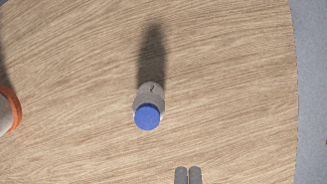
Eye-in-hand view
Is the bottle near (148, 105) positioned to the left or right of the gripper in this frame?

Left

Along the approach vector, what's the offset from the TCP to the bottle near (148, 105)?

Roughly 9.1 cm

